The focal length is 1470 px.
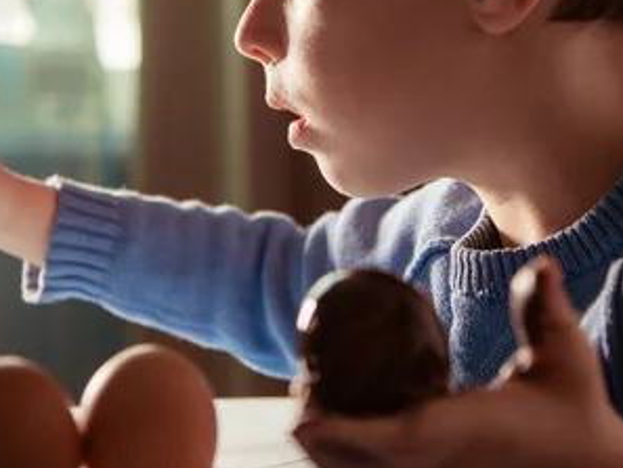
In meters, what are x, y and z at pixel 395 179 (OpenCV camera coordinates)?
(0.05, -0.03, 0.92)

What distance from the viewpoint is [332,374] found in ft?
1.71

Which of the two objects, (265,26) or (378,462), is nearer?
(378,462)

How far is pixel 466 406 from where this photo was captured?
491 mm

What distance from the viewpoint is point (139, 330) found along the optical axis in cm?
199

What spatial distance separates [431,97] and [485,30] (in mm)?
52

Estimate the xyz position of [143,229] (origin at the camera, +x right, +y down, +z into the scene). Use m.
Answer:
(-0.13, 0.00, 1.18)

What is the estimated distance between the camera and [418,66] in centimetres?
88

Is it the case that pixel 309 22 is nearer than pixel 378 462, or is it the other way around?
pixel 378 462

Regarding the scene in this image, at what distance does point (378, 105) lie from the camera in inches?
34.9

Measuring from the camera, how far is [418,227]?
1110 millimetres

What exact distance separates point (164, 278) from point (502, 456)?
711mm

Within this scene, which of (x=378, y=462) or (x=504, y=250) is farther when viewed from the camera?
(x=504, y=250)

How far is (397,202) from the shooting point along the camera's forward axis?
119cm

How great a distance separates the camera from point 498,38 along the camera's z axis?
2.89 feet

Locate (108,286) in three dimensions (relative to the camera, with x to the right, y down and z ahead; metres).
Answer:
(-0.16, 0.04, 1.17)

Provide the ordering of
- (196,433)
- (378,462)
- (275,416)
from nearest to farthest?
(378,462), (196,433), (275,416)

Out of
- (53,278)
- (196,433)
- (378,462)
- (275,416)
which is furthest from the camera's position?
(53,278)

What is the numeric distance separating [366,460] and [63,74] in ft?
5.08

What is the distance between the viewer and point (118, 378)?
1.96ft

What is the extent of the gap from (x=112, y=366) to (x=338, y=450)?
15 centimetres

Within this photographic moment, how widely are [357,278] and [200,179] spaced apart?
1.46 m

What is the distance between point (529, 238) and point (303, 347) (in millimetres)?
421
